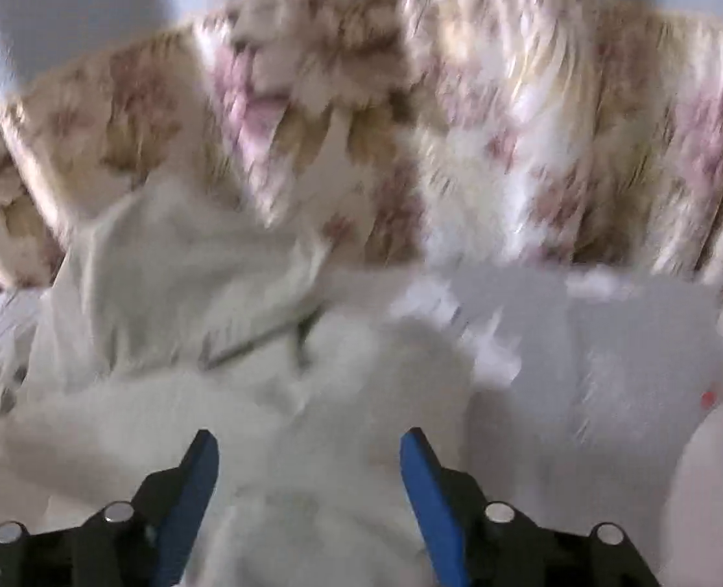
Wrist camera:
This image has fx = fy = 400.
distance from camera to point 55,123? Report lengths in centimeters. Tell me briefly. In camera coordinates, point 55,123 has a depth of 28.6 centimeters.
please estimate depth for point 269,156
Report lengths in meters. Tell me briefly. The depth of point 269,156 is 0.345 meters.
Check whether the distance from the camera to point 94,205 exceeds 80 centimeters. No
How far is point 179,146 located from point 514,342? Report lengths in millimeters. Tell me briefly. The Euclidean distance from point 179,146 to point 514,342 measures 402 millimeters.
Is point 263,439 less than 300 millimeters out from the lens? Yes
